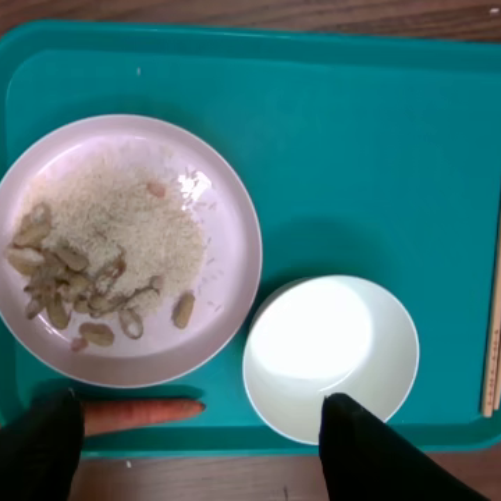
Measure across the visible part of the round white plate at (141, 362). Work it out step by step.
Real span ~ 18.6 cm
Edge pixels: (122, 116), (122, 386)
Span in pixels = 386 - 116 = 270 px
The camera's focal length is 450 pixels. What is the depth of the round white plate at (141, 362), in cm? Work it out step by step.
Depth = focal length * real span / span in pixels = 450 * 18.6 / 270 = 31.0 cm
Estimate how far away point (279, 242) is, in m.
0.33
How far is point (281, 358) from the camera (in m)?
0.34
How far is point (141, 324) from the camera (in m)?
0.33
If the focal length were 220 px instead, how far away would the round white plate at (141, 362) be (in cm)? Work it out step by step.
Depth = focal length * real span / span in pixels = 220 * 18.6 / 270 = 15.2 cm
